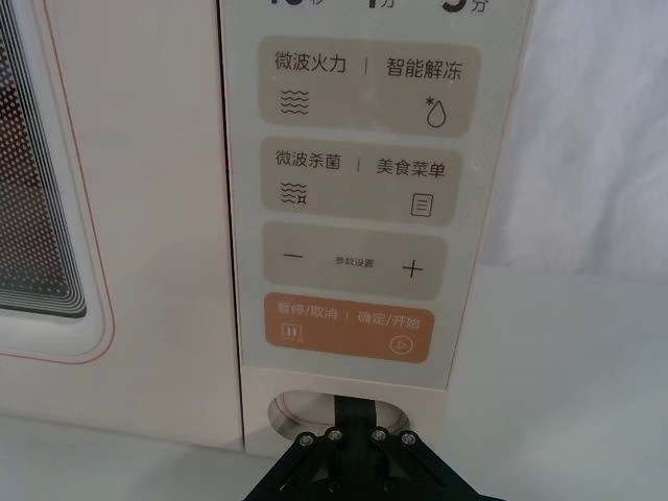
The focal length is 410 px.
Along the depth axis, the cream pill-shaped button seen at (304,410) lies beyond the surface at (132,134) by 2.1 inches.
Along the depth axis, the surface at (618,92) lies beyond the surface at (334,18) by 11.4 inches.
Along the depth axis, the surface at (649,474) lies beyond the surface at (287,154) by 3.1 inches.
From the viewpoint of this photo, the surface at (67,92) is 4.7 inches away.
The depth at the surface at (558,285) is 13.8 inches.
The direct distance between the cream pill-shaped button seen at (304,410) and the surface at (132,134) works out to 5.0 inches.
